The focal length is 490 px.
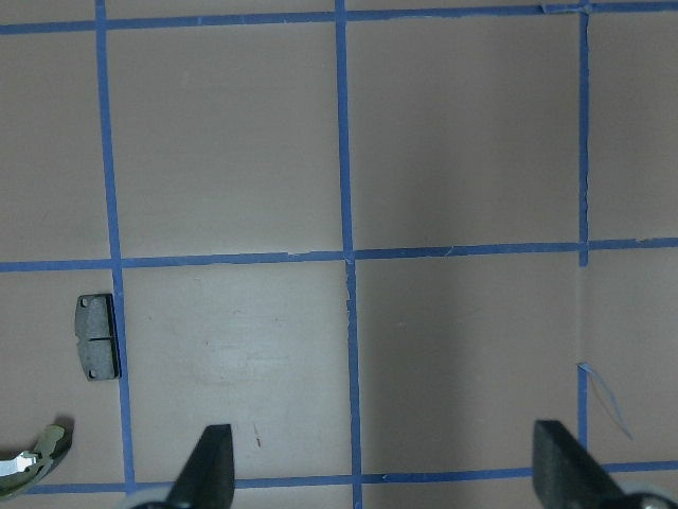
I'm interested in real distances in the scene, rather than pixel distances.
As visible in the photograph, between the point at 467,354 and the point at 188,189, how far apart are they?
1.100 ft

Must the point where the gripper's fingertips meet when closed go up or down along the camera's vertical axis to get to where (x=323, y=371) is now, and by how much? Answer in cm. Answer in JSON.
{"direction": "down", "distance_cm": 6.3}

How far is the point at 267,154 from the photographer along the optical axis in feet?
1.634

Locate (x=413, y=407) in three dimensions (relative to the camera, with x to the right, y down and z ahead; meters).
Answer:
(0.076, 0.159, 0.518)

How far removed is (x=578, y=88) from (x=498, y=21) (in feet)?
0.346

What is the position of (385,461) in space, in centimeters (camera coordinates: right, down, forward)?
(4.6, 21.8, 52.2)

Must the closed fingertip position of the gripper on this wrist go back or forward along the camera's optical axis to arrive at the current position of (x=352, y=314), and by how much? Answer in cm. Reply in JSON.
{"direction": "forward", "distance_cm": 35.0}

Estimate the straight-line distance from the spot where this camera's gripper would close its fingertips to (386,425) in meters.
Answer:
0.380

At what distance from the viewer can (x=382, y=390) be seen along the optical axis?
1.694 feet

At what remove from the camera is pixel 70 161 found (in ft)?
1.629

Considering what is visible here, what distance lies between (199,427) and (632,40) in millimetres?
596

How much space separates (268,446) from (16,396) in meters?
0.269

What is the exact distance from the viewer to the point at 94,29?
1.596ft

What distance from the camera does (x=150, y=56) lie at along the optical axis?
0.490 metres

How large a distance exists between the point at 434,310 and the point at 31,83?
18.44 inches

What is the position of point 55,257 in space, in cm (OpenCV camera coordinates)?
(-29.3, 0.1, 50.3)

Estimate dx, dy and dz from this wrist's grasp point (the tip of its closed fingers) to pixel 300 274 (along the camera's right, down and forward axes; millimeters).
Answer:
(-55, -39, 347)

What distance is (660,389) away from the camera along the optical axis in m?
0.519

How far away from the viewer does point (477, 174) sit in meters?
0.501

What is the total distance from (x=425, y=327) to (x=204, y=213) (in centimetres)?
25.5

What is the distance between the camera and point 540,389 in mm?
518

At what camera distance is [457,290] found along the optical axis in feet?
1.672
